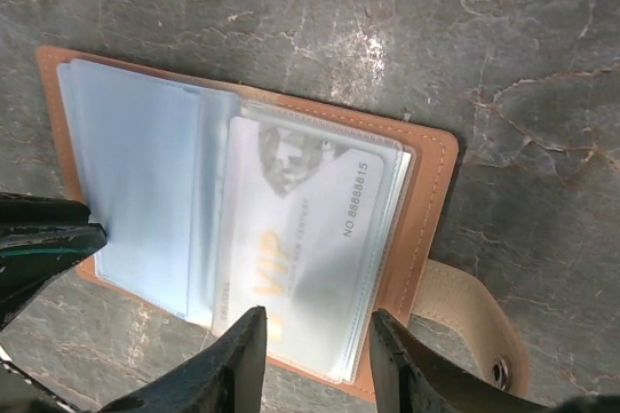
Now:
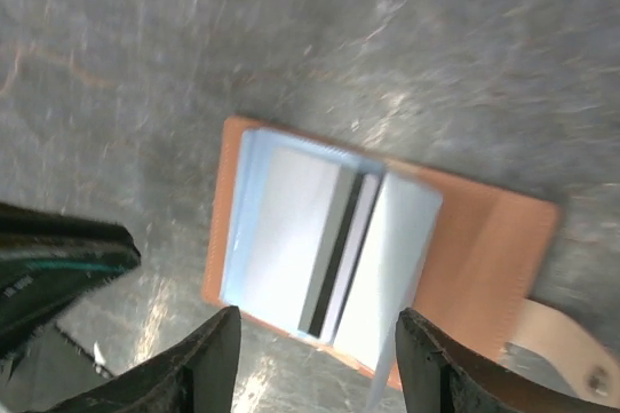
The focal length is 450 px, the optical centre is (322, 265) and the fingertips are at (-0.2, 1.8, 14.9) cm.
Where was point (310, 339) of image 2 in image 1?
[197, 318]
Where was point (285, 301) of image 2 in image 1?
[171, 279]
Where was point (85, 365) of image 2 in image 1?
out of view
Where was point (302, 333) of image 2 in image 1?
[191, 313]
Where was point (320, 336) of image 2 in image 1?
[206, 313]
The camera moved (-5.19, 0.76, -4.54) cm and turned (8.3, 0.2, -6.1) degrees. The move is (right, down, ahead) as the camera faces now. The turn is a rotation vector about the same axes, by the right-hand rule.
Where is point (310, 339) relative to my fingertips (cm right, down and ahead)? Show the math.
Match in image 1: (197, 318)
Lens distortion: small
Without the rotation = (197, 318) rotated by (-8.3, -0.2, 6.1) degrees = (183, 371)
Shift in x = 183 - 310 = -127 px
Pixels from centre = 183 - 322 = -139 px
Depth = (focal length · move right - pixels from centre · move ahead) / shift = (450 · (-5.19) - (-139) · (-4.54)) / (-127) = (-2335.5 - 631.06) / (-127) = -2966.56 / (-127) = 23.4 cm
Right of the camera = (x - centre x) · depth / focal length = (310 - 322) · 23.4 / 450 = -0.6 cm
Down from the camera = (y - centre y) · depth / focal length = (339 - 265) · 23.4 / 450 = 3.8 cm
Offset = (right, down, depth) - fingertips = (-0.6, 3.8, 23.4) - (-0.2, 1.8, 14.9) = (-0.4, 2.0, 8.5) cm
Between the fingers? no
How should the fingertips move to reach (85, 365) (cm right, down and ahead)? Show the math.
Match in image 1: out of view, so can't triangulate
Depth by eye ≈ 32.9 cm
Right of the camera ≈ -17.6 cm
Down from the camera ≈ 7.4 cm
Offset = (right, down, depth) - fingertips = (-17.6, 7.4, 32.9) - (-0.2, 1.8, 14.9) = (-17.4, 5.6, 18.0) cm
Between the fingers? no
